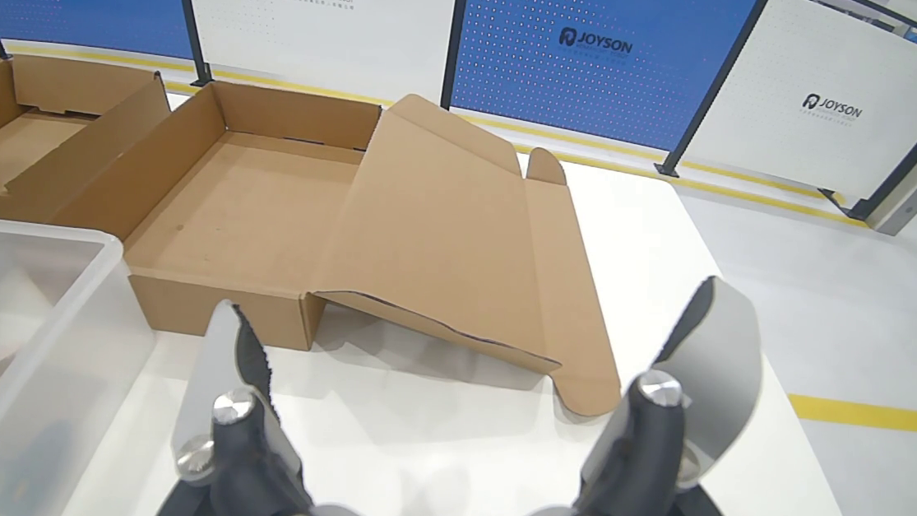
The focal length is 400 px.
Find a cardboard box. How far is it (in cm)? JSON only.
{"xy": [256, 198], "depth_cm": 42.7}
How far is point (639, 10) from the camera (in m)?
1.922
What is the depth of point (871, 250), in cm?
219.0
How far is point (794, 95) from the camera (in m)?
2.069
